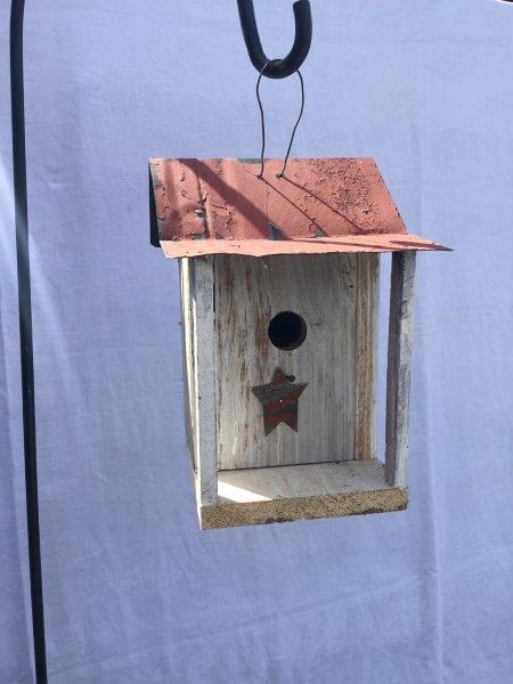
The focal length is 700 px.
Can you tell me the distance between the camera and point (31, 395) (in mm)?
949

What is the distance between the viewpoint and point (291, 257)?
908 millimetres

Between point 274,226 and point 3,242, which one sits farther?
point 3,242

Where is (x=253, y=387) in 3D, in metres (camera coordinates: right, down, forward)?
(0.00, 0.06, 0.91)

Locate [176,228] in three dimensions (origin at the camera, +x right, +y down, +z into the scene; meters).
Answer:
(-0.09, -0.13, 0.82)

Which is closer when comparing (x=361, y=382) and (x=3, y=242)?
(x=361, y=382)

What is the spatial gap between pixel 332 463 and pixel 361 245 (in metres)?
0.34

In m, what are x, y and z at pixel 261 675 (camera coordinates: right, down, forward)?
(0.01, 0.81, 1.71)

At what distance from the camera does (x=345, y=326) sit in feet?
3.07

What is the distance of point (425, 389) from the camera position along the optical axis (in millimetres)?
1607

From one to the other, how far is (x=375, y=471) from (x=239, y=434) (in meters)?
0.18

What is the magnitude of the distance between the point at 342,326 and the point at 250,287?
0.46 ft

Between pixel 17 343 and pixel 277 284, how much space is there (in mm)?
725

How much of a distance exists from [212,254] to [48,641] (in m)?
1.20

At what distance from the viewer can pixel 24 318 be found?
934mm

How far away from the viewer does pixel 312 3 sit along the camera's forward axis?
4.82 ft

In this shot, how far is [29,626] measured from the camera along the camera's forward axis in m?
1.52

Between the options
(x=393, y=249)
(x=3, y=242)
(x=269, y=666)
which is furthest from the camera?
(x=269, y=666)

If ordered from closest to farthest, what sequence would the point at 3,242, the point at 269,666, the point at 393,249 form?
the point at 393,249, the point at 3,242, the point at 269,666

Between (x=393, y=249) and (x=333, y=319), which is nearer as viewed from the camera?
(x=393, y=249)

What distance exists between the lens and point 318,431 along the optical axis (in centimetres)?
95

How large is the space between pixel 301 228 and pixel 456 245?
85 centimetres

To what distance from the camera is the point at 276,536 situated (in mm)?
1679
